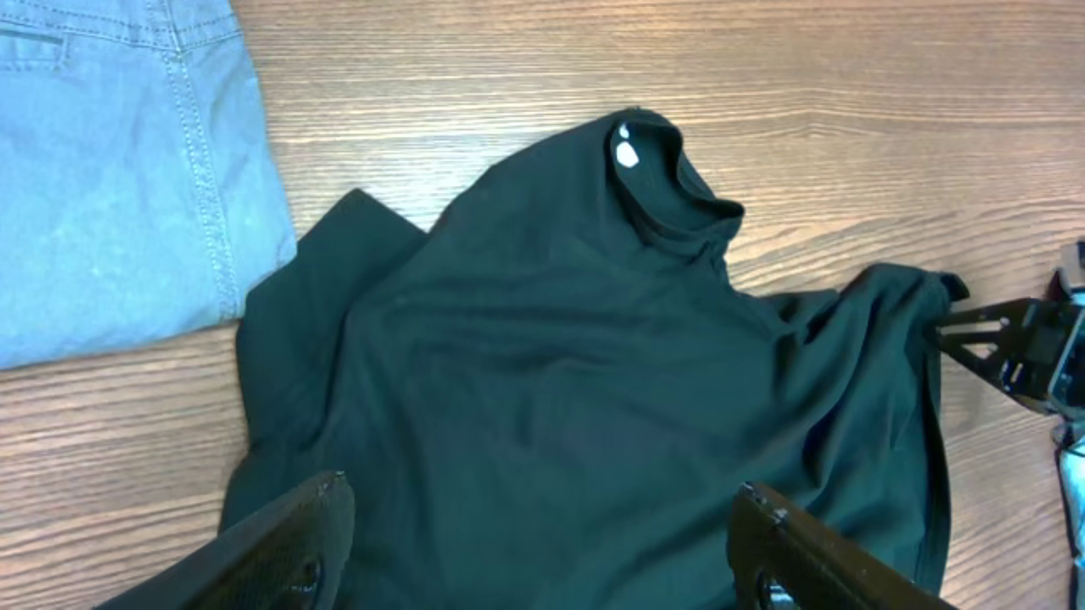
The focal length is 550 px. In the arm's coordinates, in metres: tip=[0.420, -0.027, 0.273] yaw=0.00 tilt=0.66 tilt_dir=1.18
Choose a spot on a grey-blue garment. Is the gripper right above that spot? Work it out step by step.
Grey-blue garment: pixel (102, 170)
Going straight down, the gripper lands at: (418, 417)
Offset right in the picture ≈ -0.161 m
Offset up in the picture ≈ 0.121 m
Picture right, in the arm's axes = (cos(yaw), sin(yaw)) = (cos(0.00), sin(0.00)) = (1.000, 0.000)
Picture up, in the arm's axes = (-sin(yaw), cos(yaw)) = (0.000, 1.000)
Move = offset right · picture right + offset up · picture up = -0.161 · (1.000, 0.000) + 0.121 · (0.000, 1.000) = (-0.161, 0.121) m
Target = tip + move = (0.420, -0.027) + (-0.161, 0.121) = (0.259, 0.094) m
Distance to move = √((-0.161)² + 0.121²) = 0.201 m
Lined up (within 0.02 m)? 0.201 ≥ 0.02, so no
